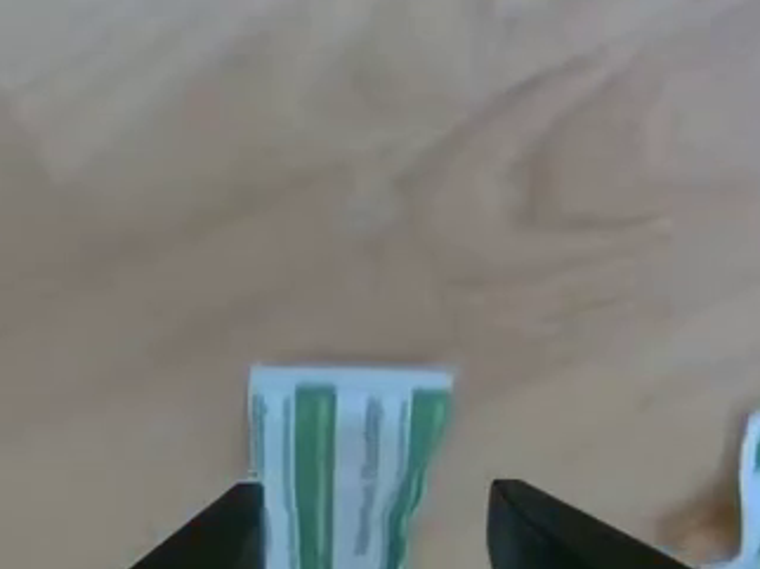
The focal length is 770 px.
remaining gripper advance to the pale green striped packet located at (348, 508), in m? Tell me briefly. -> 0.025 m in the pointing direction.
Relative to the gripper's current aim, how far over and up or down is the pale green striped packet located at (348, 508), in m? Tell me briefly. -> 0.002 m left and 0.015 m down.
